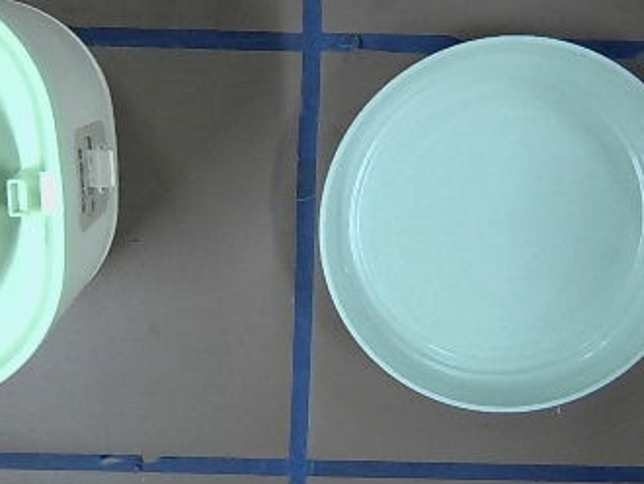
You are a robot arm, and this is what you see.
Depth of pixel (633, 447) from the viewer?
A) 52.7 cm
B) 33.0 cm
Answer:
A)
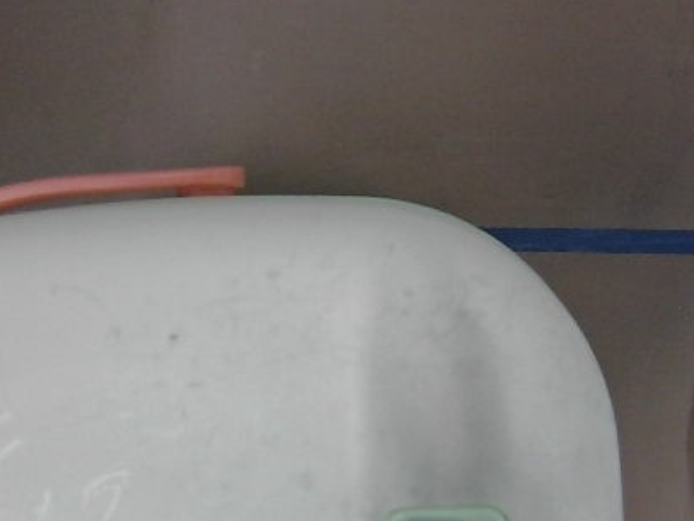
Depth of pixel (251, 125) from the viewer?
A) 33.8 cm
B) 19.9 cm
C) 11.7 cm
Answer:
A)
